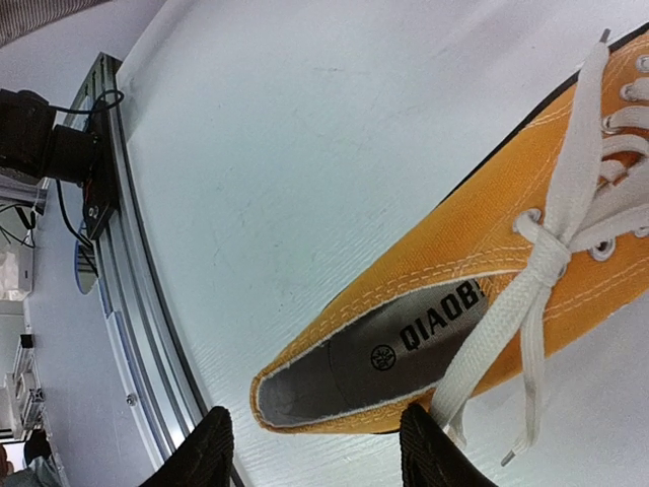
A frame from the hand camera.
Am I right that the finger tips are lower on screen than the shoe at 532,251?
yes
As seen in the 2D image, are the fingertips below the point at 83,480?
no
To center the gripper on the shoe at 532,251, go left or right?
right
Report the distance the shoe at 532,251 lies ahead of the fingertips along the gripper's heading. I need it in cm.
1.0 cm
